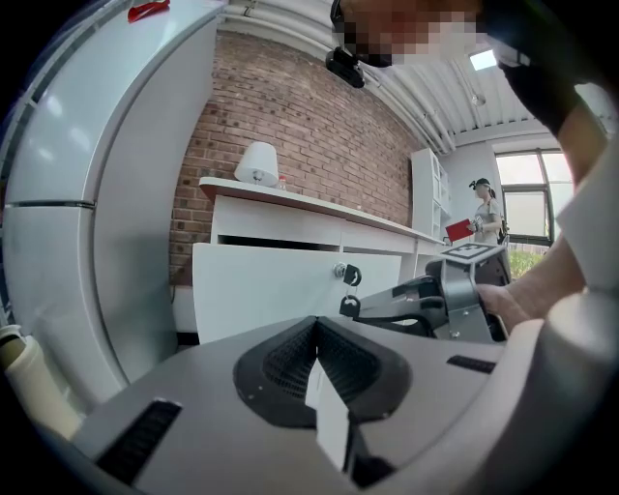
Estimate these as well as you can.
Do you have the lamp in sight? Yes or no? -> yes
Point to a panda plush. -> The camera can't see the panda plush from here.
